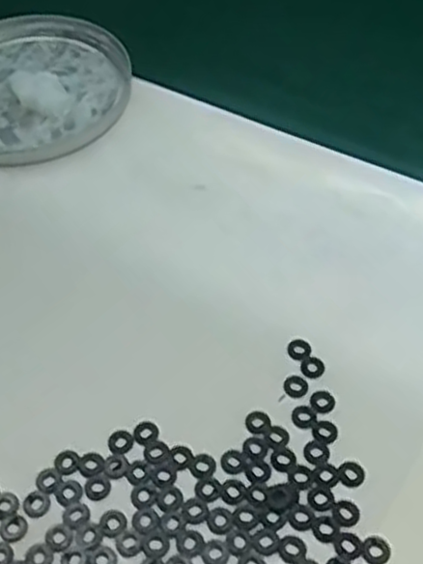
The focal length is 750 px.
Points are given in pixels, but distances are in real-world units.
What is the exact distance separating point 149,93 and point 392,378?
228mm

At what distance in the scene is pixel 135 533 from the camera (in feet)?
0.959

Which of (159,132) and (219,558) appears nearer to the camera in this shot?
(219,558)

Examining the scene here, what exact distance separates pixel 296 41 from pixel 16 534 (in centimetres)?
86.5

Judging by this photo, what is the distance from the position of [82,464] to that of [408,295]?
0.564 feet

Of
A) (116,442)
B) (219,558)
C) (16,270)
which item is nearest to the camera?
(219,558)

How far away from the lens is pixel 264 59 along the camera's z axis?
3.364ft

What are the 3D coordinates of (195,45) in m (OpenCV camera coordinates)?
(-0.021, -0.310, 0.976)

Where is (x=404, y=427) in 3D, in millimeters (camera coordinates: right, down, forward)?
(81, 61, 320)

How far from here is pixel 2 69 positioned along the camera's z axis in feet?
1.567

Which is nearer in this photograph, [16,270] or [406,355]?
[406,355]

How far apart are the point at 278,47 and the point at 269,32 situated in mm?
27

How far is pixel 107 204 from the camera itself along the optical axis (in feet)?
1.328

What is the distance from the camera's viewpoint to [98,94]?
0.459m

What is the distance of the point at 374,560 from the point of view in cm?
28.6

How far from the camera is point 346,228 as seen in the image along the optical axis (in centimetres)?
39.3

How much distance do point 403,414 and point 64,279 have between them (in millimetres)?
179

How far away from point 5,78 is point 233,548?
0.326 metres

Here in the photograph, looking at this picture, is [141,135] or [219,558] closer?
[219,558]

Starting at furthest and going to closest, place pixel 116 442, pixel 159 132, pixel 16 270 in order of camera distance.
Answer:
pixel 159 132, pixel 16 270, pixel 116 442

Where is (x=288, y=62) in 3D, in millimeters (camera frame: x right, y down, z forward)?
(106, -303, 1028)

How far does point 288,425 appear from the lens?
320mm

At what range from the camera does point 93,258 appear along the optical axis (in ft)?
1.289
